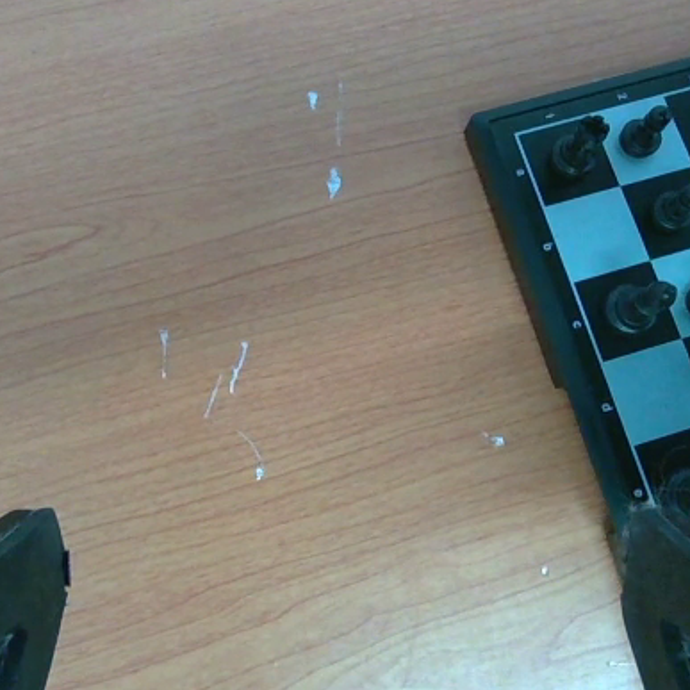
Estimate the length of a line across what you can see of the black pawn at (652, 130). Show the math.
Actual size ~ 2.1 cm
Edges: (622, 149), (671, 119)
Apparent size = sqrt((671 - 622)**2 + (149 - 119)**2) = 57 px
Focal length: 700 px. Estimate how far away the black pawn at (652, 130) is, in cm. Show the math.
Depth = focal length * actual size / apparent size = 700 * 2.1 / 57 = 25.8 cm
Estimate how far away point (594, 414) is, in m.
0.25
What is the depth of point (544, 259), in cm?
26.6
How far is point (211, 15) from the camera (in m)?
0.31
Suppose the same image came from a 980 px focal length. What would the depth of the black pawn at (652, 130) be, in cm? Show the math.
Depth = focal length * actual size / apparent size = 980 * 2.1 / 57 = 36.1 cm
